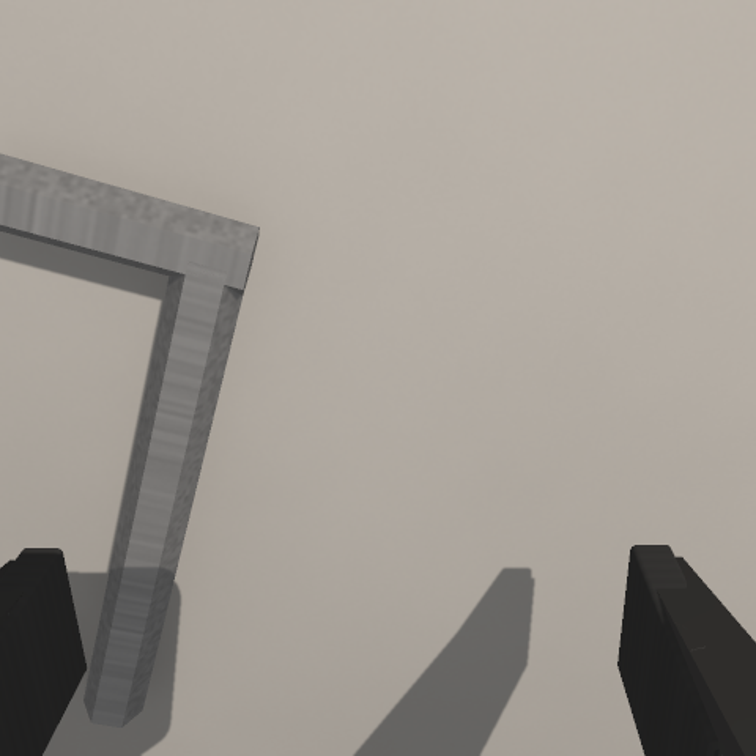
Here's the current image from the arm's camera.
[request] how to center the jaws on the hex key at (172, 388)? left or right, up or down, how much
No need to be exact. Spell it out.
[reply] Twenty-four millimetres to the left, then twenty-six millimetres up
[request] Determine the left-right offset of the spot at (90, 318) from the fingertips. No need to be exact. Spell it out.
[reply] Thirty-seven millimetres to the left
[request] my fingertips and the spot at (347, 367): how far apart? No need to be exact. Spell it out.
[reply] Thirty-five millimetres
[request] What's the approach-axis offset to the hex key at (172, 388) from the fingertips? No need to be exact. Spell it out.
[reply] Fourteen millimetres
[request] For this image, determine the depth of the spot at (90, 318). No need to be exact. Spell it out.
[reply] One hundred eighteen millimetres
